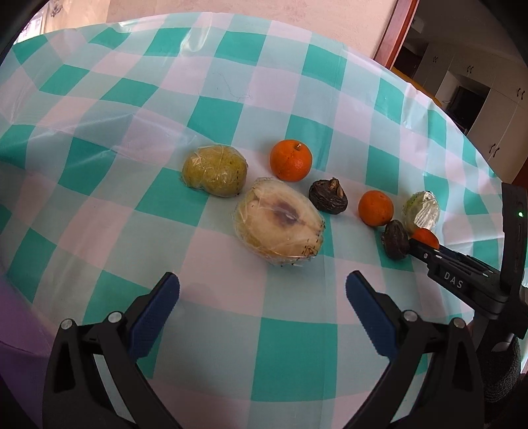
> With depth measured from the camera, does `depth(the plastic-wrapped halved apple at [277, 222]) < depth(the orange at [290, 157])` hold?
yes
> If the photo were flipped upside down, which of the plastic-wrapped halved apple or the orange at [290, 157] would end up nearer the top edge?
the plastic-wrapped halved apple
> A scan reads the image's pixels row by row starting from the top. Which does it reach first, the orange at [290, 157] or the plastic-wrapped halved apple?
the orange
